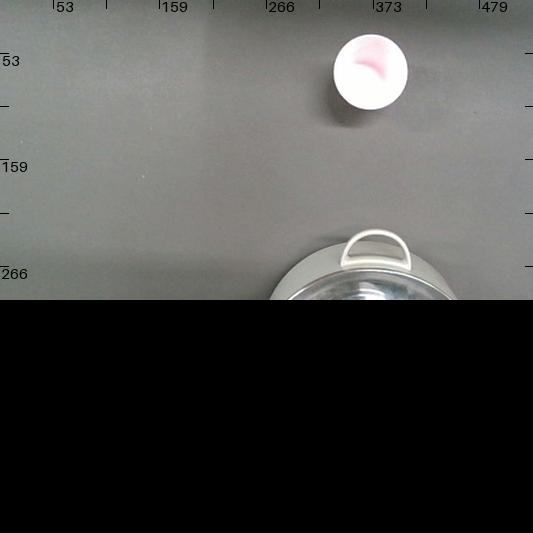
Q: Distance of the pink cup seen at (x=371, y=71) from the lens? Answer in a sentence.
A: The z-distance from the camera to the pink cup seen at (x=371, y=71) is 529 mm.
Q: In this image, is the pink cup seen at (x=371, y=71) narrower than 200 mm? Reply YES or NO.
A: YES.
